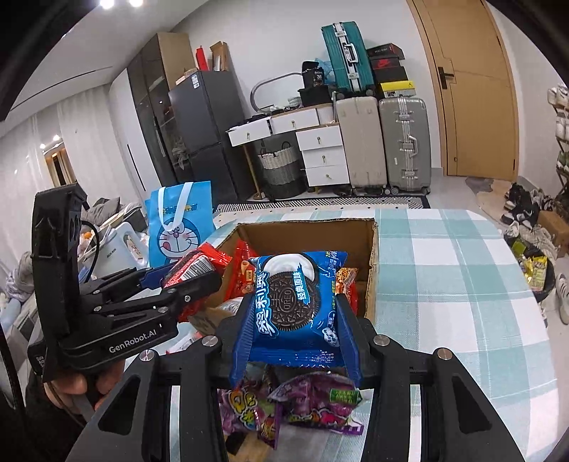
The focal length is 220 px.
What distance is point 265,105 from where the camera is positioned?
1.98m

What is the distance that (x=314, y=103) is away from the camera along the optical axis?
152.7cm

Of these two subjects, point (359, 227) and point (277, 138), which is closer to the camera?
point (359, 227)

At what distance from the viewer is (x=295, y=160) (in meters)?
1.95

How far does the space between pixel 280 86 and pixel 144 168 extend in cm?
231.5

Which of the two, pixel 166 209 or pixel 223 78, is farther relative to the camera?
pixel 223 78

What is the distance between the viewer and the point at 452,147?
61.80 inches

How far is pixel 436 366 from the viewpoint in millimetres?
57

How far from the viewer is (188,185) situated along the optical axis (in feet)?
1.88

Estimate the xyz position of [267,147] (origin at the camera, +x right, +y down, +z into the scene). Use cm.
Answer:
(-28.3, -101.4, 208.1)

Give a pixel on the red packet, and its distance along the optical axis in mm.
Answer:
[199,265], 171 mm

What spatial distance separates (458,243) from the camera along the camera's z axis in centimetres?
32.6

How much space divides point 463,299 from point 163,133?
3125 mm

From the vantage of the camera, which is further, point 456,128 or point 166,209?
point 456,128

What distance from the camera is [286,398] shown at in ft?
0.48

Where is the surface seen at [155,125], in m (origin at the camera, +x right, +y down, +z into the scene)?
(-1.819, -1.566, 2.096)

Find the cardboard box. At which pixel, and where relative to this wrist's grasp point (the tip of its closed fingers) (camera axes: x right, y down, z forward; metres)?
(309, 231), offset (0.019, -0.055, 0.158)

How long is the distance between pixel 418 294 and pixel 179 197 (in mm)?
641

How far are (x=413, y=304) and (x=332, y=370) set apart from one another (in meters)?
0.17

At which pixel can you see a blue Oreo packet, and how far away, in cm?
[295,302], 10.9 cm
